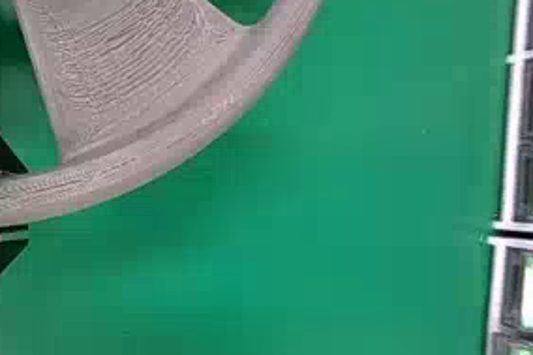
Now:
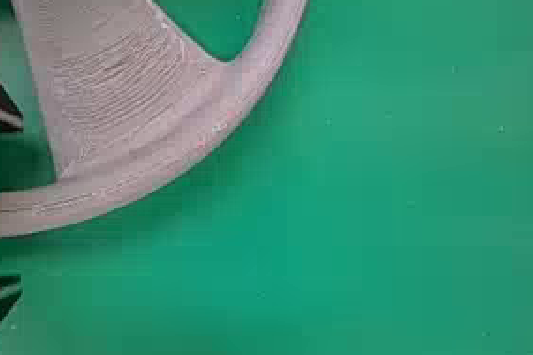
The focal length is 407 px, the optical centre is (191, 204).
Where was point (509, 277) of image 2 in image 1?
[431, 262]
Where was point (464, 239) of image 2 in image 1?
[393, 229]
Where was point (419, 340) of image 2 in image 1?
[350, 315]
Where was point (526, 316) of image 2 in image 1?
[444, 297]
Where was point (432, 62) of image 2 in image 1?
[372, 72]
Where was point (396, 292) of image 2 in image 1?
[332, 273]
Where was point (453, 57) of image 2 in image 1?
[390, 68]
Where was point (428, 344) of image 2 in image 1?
[358, 319]
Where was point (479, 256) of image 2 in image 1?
[406, 244]
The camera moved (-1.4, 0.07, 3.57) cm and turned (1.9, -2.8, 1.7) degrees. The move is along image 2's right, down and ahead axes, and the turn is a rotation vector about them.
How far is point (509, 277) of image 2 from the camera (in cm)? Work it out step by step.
Same point in image 1: (431, 262)
Lens distortion: small
Without the rotation = (431, 262) rotated by (-1.9, 2.8, -1.7) degrees = (462, 270)
Shift in x = 462 − 509 = -47 px
Pixels from centre = 462 − 191 = 271 px
Depth = (focal length × move right − pixels from centre × move ahead) / shift = (407 × (-1.4) − 271 × 3.57) / (-47) = (-569.8 − 967.47) / (-47) = -1537.27 / (-47) = 32.7 cm
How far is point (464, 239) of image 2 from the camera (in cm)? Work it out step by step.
Same point in image 1: (393, 229)
Lens distortion: small
Without the rotation = (393, 229) rotated by (-1.9, 2.8, -1.7) degrees = (420, 237)
Shift in x = 420 − 464 = -44 px
Pixels from centre = 420 − 191 = 229 px
Depth = (focal length × move right − pixels from centre × move ahead) / shift = (407 × (-1.4) − 229 × 3.57) / (-44) = (-569.8 − 817.53) / (-44) = -1387.33 / (-44) = 31.5 cm
